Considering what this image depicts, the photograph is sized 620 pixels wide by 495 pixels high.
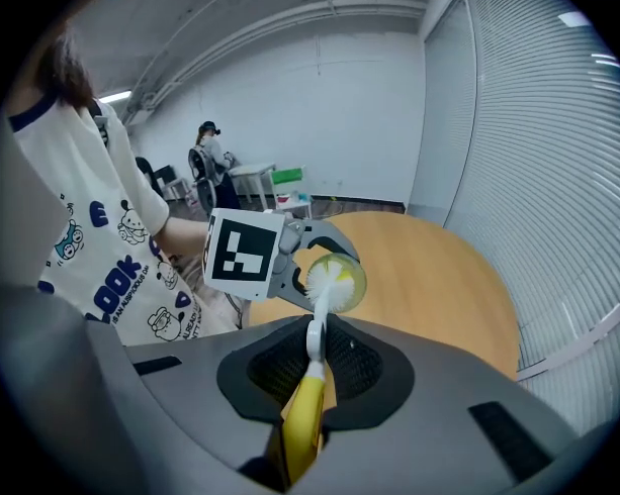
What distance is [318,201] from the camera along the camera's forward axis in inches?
92.32

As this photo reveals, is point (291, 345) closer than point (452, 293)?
Yes

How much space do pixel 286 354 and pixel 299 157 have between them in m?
2.373

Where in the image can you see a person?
(207, 147)

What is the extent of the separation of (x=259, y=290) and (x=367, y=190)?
2241 mm

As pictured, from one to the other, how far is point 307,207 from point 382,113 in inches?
56.78

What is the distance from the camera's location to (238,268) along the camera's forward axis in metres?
0.123

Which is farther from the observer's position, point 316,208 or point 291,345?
point 316,208

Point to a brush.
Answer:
(304, 410)

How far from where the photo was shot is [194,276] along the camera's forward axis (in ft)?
5.063

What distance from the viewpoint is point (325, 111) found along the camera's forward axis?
150.2 centimetres

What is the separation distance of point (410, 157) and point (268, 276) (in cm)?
216.8

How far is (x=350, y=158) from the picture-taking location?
1801 millimetres

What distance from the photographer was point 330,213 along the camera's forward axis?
2073mm

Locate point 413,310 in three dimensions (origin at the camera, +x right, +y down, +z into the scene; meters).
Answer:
(0.280, 0.177, 0.353)

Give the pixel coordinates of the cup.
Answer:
(359,284)

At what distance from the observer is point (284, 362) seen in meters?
0.068

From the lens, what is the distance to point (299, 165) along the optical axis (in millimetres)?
2087

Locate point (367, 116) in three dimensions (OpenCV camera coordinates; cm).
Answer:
(66.4, -155.0, 138.5)

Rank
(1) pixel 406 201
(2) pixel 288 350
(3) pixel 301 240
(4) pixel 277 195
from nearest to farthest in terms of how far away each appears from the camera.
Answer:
(2) pixel 288 350
(3) pixel 301 240
(4) pixel 277 195
(1) pixel 406 201
